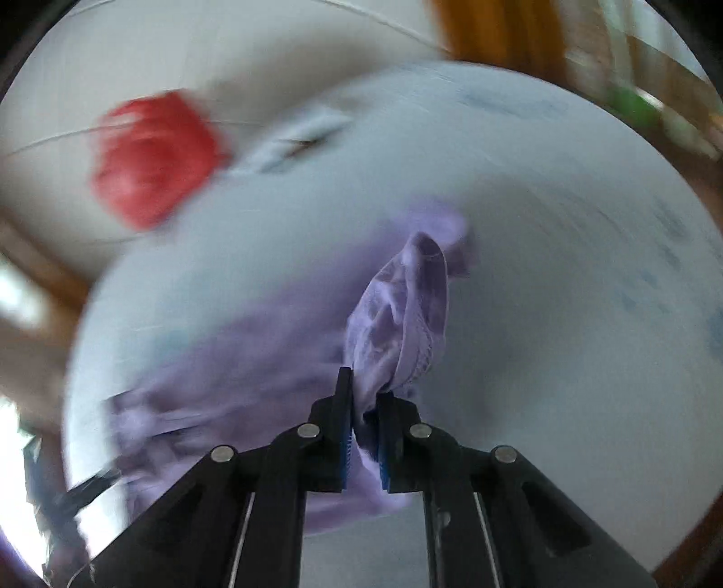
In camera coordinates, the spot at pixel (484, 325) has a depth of sixteen centimetres.
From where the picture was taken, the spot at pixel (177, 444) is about fifteen centimetres away.
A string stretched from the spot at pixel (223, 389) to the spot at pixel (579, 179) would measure thirty-four centimetres.
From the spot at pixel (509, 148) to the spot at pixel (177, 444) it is thirty-eight centimetres.
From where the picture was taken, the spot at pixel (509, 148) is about twenty-one centimetres away.
